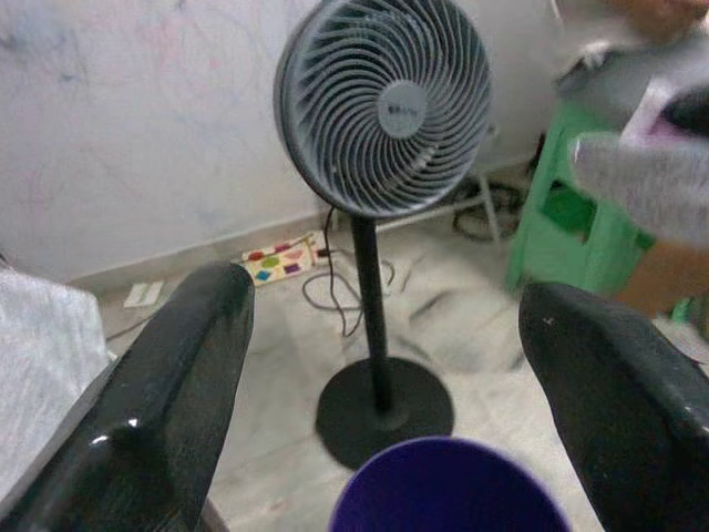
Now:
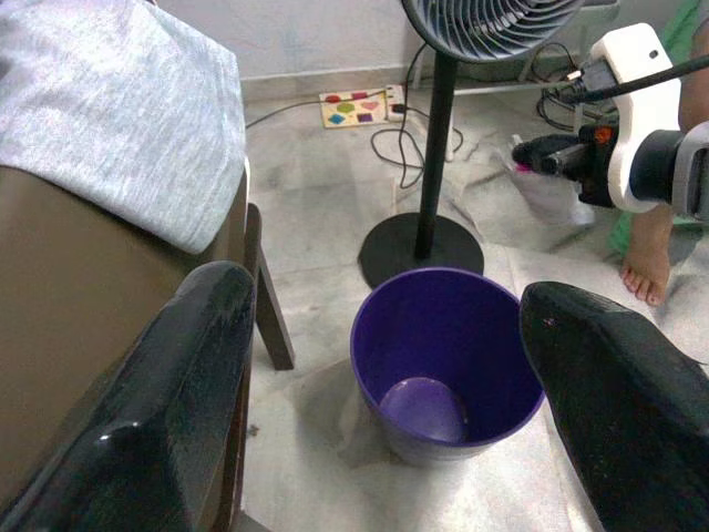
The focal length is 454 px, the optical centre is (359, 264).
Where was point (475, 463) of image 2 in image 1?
out of view
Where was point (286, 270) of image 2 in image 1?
[233, 465]
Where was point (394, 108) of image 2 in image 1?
[319, 253]
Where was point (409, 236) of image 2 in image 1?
[365, 387]
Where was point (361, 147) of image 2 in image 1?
[294, 300]
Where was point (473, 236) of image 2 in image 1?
[431, 371]
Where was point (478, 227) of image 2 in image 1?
[433, 358]
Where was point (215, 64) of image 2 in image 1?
[66, 318]
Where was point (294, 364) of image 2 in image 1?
out of view
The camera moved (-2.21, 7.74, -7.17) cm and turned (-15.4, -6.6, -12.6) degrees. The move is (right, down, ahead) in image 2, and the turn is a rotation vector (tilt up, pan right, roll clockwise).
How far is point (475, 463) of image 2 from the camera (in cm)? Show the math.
Match in image 1: out of view, so can't triangulate
Estimated depth ≈ 80.5 cm
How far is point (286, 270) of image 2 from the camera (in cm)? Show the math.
Match in image 1: (233, 465)
Lens distortion: small
Without the rotation = (233, 465) rotated by (15.4, 6.6, 12.6) degrees = (270, 306)
Shift in y = 306 − 270 = 36 px
Pixels from centre = 306 − 264 = 42 px
Depth = (focal length × move down − pixels from centre × move ahead) / shift = (454 × 7.74 − 42 × (-7.17)) / 36 = (3513.96 − (-301.14)) / 36 = 3815.1 / 36 = 106.0 cm
